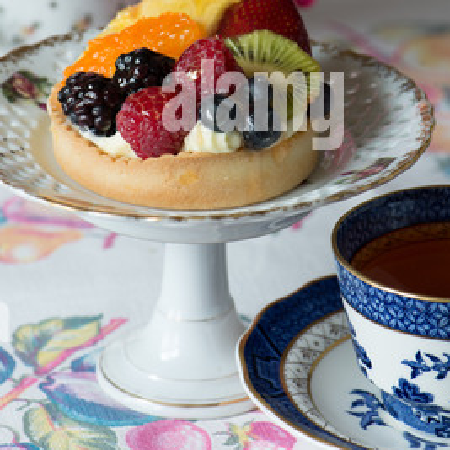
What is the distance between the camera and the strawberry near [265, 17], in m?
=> 0.735 m.
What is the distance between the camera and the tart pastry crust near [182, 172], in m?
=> 0.674 m.
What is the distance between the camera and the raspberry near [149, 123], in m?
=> 0.672 m.
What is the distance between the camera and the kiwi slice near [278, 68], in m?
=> 0.710 m.
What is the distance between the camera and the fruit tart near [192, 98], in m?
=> 0.675 m.
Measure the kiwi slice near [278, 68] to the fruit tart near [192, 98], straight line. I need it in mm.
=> 49 mm.
